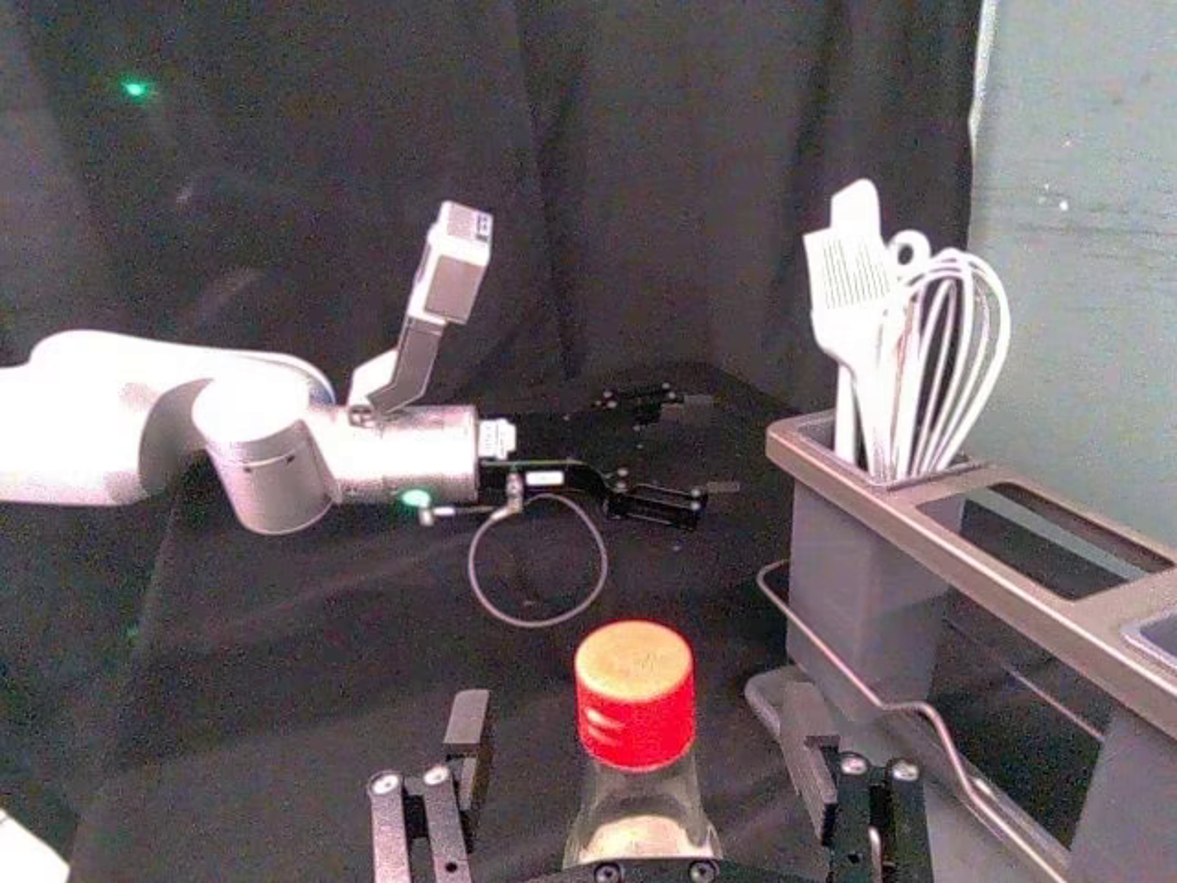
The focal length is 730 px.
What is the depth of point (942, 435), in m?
0.278
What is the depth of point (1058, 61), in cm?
72.3
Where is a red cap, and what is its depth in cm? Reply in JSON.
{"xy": [635, 666], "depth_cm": 17.3}
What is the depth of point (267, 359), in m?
0.429
